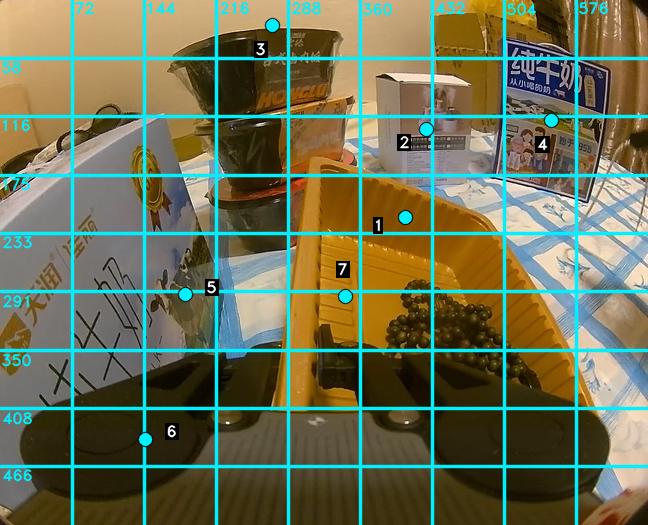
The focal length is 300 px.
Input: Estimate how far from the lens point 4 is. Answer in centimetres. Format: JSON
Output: {"result_cm": 37.3}
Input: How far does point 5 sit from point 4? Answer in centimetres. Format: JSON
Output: {"result_cm": 60.8}
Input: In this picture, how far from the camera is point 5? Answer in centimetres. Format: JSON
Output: {"result_cm": 21.4}
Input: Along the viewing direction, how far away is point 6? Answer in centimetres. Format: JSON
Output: {"result_cm": 4.4}
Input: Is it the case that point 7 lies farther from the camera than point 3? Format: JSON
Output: {"result": false}
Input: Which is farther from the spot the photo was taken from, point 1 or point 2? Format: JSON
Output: {"result": "point 2"}
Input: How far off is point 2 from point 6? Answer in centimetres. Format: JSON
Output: {"result_cm": 49.2}
